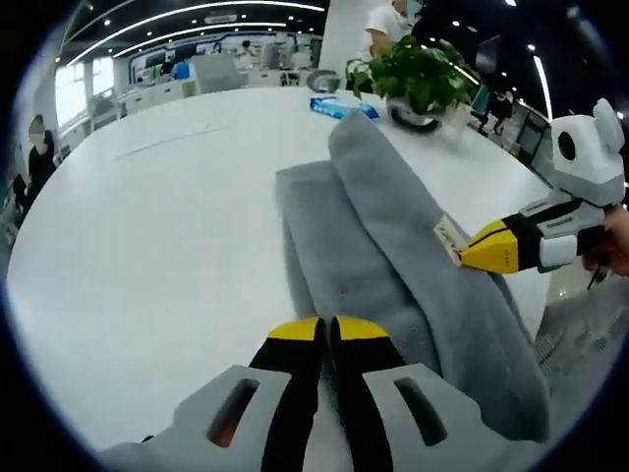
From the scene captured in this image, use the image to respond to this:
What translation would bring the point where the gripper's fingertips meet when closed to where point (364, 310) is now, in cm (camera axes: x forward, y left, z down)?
(0.1, -2.9, 0.2)

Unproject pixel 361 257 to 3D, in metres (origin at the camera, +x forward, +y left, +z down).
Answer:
(0.153, -0.029, 0.021)

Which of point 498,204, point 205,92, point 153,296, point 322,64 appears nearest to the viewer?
point 153,296

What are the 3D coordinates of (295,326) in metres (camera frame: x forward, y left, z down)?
(0.094, 0.013, 0.048)

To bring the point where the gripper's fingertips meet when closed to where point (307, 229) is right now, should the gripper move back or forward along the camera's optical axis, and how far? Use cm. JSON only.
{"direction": "forward", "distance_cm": 4.7}

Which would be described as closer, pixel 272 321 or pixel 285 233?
pixel 272 321

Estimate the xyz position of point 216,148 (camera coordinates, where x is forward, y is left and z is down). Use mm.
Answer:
(283, 167, -127)

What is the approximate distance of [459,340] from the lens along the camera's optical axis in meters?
0.100

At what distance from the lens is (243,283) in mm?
140

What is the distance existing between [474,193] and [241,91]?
88.0cm

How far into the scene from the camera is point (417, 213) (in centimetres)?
15.3

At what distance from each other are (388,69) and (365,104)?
12.9 cm

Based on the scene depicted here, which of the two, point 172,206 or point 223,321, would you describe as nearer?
point 223,321

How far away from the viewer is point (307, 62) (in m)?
2.422

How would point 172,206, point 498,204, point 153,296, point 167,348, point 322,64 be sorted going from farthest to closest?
point 322,64 > point 498,204 > point 172,206 > point 153,296 > point 167,348

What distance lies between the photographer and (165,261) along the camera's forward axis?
5.45 inches

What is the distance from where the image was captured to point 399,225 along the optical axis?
157mm

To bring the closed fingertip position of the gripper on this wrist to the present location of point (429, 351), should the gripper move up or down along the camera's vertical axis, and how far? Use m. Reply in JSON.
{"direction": "down", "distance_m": 0.028}

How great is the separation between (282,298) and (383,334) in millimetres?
77

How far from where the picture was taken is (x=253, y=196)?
0.210 metres

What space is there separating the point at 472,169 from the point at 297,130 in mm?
426

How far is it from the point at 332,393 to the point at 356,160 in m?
0.188

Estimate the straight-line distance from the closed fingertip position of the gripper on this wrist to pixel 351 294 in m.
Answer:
0.024

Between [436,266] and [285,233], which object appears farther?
[285,233]

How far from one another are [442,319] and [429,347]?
0.81 inches

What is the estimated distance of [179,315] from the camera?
4.40 inches

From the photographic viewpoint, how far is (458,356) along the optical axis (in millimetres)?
95
